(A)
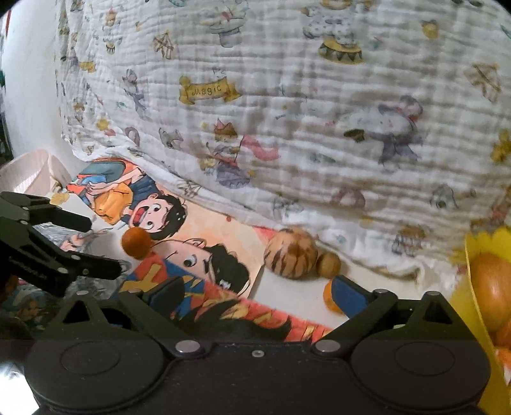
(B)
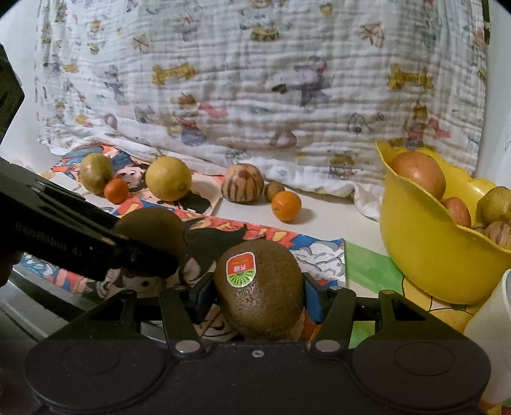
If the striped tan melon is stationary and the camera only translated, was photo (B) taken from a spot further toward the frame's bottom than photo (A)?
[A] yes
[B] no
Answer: A
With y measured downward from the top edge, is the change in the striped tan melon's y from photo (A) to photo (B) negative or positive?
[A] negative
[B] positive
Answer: A
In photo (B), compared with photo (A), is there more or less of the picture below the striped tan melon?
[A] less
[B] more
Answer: B
